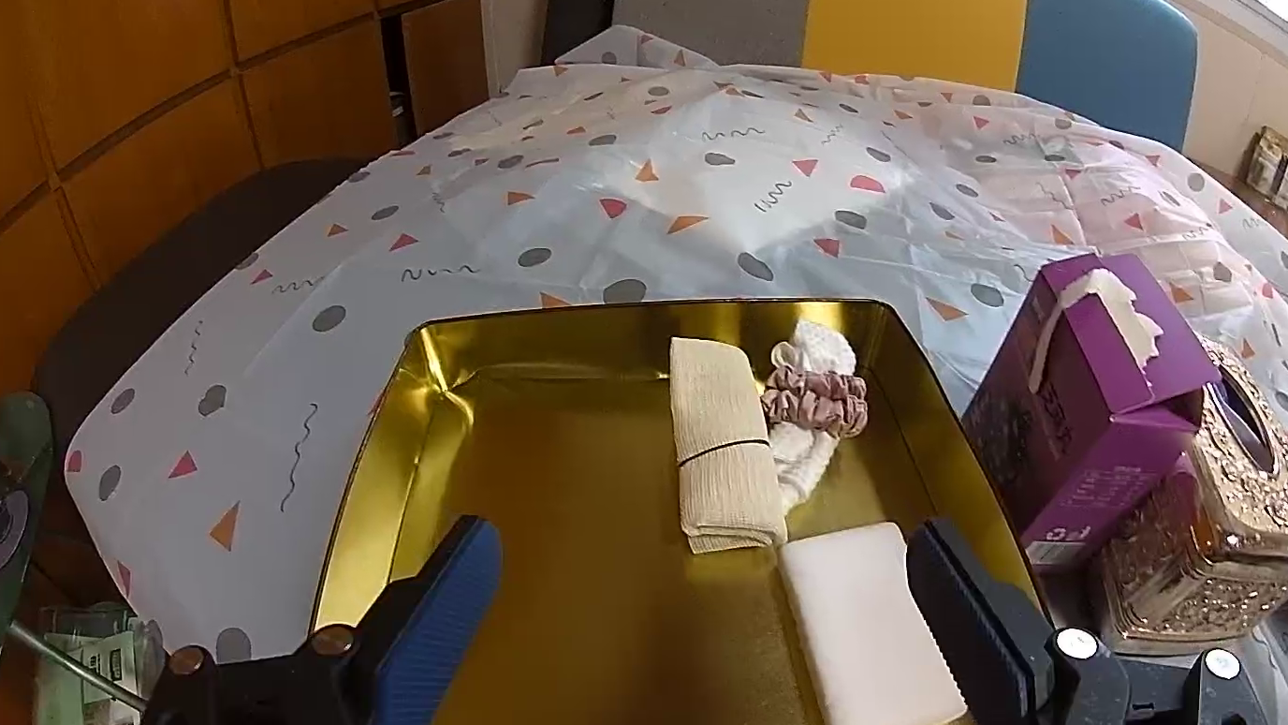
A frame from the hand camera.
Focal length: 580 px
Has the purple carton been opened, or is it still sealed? The purple carton has been torn open.
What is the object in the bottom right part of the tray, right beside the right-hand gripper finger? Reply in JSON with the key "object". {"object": "white sponge block"}
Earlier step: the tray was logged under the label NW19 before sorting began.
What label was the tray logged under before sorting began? NW19
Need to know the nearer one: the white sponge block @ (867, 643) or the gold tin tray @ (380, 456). the white sponge block
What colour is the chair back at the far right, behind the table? The chair back at the far right is blue.
